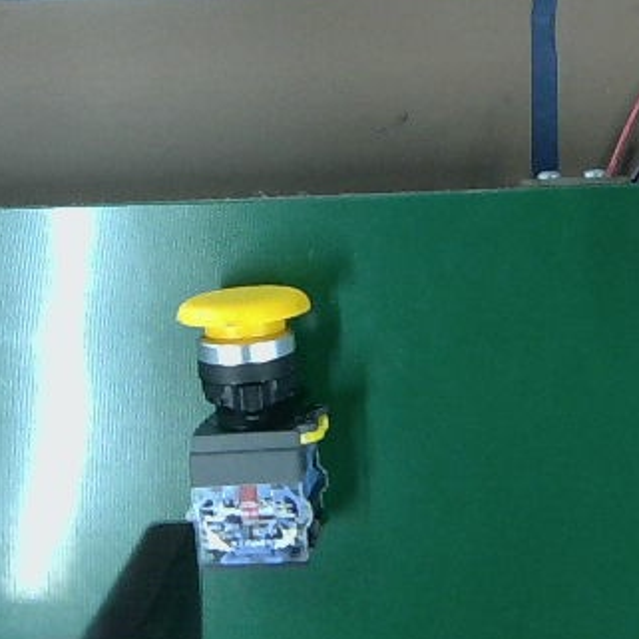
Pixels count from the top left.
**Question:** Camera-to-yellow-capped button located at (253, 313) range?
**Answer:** 27 cm

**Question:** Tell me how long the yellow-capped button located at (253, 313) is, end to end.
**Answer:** 4 cm

